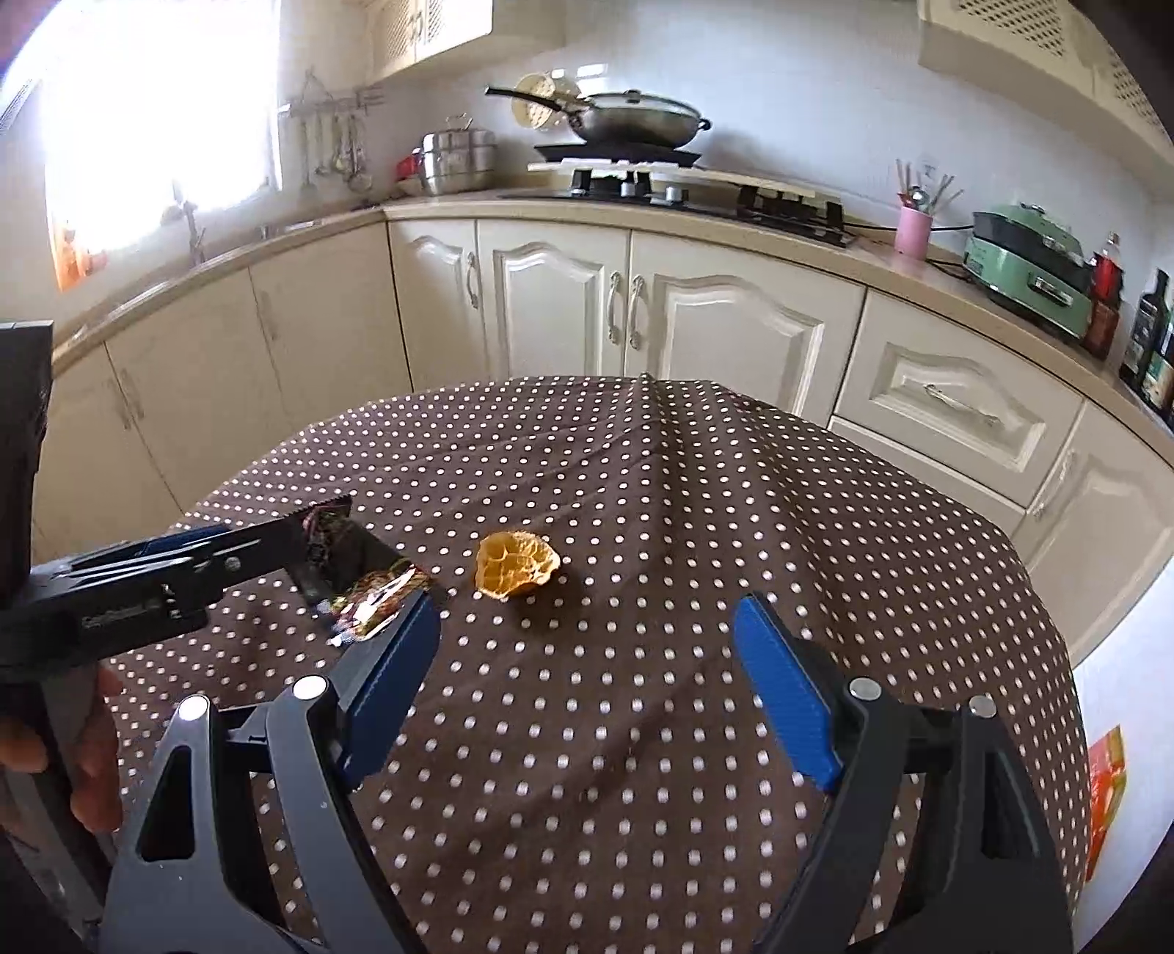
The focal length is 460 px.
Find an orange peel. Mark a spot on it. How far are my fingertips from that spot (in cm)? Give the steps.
Where the fingertips would meet: at (589, 605), depth ≈ 12.9 cm
Orange peel: at (515, 561), depth ≈ 19.4 cm
Ahead = object depth - fingertip depth = 19.4 - 12.9 = 6.5 cm
Right of the fingertips ≈ -3.1 cm
Down from the fingertips ≈ -0.1 cm
Total distance = √(ahead² + right² + down²) = √(6.5² + (-3.1)² + (-0.1)²) = 7.2 cm
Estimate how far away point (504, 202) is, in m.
0.81
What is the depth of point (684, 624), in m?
0.18
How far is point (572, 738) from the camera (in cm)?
13.9
